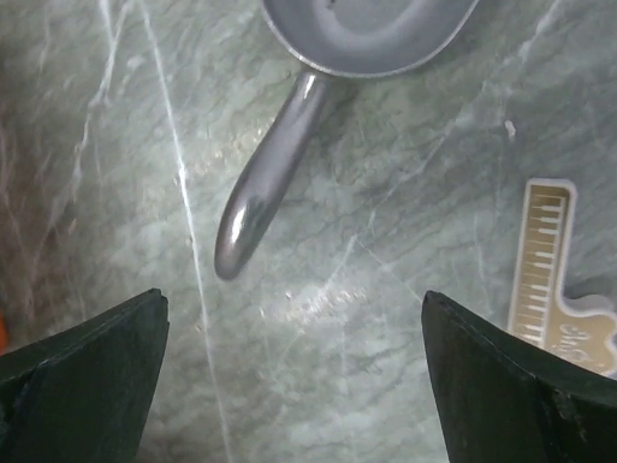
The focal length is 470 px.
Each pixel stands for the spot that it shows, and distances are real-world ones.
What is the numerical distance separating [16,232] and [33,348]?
0.662 feet

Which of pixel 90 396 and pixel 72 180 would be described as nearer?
pixel 90 396

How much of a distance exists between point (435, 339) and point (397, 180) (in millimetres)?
102

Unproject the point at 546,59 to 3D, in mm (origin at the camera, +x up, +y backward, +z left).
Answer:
(71, -194, -98)

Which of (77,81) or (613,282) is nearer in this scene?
(613,282)

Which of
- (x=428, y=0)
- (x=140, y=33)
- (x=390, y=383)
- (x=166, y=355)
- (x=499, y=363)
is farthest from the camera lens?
(x=166, y=355)

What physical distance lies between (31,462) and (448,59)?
0.198 m

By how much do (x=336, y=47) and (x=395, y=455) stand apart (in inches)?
8.31

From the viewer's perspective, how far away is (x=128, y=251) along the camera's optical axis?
10.00 inches

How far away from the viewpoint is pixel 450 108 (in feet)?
0.676

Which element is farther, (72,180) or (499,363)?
(72,180)

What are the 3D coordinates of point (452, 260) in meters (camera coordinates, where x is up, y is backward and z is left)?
(-0.014, -0.223, -0.068)

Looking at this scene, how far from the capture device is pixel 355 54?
0.199 metres

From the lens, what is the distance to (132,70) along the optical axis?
0.228 meters

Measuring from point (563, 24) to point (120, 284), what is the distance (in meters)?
0.246

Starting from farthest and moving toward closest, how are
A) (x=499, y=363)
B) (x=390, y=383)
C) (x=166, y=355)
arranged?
1. (x=166, y=355)
2. (x=390, y=383)
3. (x=499, y=363)

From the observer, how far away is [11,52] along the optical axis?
23.7 cm

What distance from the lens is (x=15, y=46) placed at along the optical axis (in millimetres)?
236

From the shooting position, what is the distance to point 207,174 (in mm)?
234

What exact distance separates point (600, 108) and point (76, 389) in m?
0.213

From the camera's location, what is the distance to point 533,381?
77 mm

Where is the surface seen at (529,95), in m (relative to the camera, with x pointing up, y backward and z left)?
(0.057, -0.199, -0.093)

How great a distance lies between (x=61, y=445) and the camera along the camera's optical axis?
0.278 feet
